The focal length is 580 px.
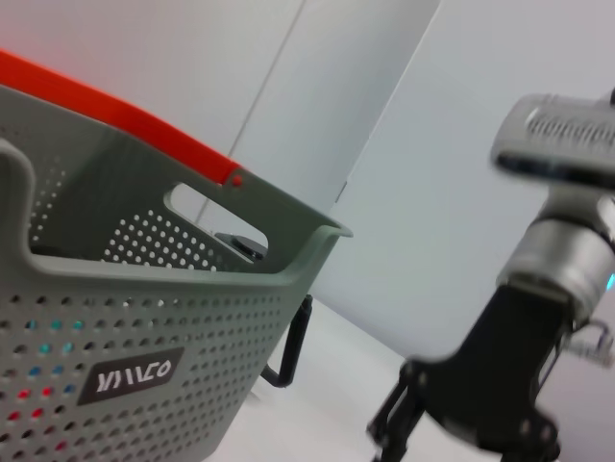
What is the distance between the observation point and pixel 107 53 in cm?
48.6

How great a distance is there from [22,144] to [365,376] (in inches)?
20.03

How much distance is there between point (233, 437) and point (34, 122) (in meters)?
0.288

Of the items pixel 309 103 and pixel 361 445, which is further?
pixel 309 103

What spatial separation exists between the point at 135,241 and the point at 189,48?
19.2 centimetres

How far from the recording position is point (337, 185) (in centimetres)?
99.0

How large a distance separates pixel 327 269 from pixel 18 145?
0.670 meters

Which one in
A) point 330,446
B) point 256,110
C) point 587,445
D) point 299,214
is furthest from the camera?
point 587,445

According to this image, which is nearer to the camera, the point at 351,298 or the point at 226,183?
the point at 226,183

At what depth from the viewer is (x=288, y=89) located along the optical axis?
725 mm

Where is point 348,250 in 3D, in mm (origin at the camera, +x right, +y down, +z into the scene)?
(83, 27, 1033)

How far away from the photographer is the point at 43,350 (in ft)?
0.726

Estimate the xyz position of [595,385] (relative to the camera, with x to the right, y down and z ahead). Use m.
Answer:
(0.445, 0.227, 0.895)

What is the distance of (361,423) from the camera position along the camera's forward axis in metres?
0.626

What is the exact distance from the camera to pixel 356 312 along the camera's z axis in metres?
1.030

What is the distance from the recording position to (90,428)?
0.869 ft

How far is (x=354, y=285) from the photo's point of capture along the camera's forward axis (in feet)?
3.381

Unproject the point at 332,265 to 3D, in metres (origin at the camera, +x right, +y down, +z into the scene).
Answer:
(0.056, 0.053, 1.044)

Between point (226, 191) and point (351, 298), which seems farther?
point (351, 298)

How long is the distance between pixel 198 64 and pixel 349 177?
494 millimetres

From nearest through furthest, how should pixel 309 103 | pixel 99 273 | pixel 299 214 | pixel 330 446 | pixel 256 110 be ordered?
pixel 99 273 → pixel 299 214 → pixel 330 446 → pixel 256 110 → pixel 309 103

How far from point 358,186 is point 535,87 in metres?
0.317

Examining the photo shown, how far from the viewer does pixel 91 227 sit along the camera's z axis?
0.509 m
